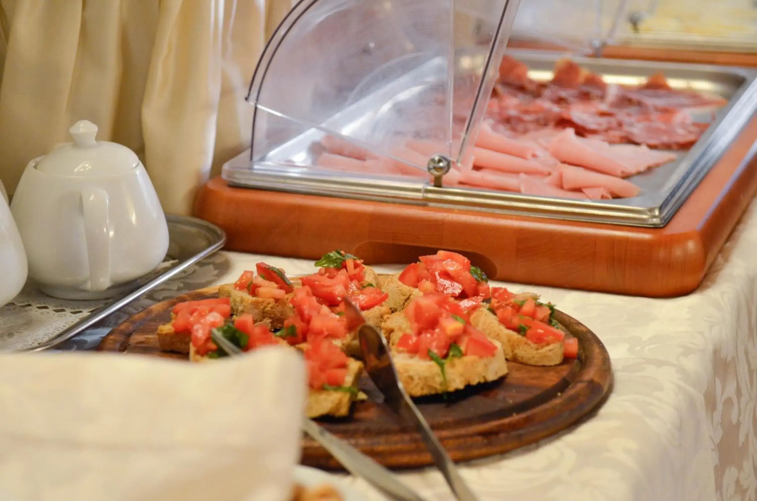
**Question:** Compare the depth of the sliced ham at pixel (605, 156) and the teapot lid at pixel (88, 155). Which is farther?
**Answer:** the sliced ham

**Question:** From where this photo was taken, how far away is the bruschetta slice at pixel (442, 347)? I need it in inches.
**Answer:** 34 inches

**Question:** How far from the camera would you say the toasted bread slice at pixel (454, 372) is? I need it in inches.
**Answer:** 34 inches

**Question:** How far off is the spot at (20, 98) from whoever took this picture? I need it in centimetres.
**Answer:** 112 centimetres

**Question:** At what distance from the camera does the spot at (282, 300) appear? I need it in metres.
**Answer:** 0.94 metres

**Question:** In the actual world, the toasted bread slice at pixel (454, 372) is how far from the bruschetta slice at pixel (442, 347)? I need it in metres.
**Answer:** 0.02 metres

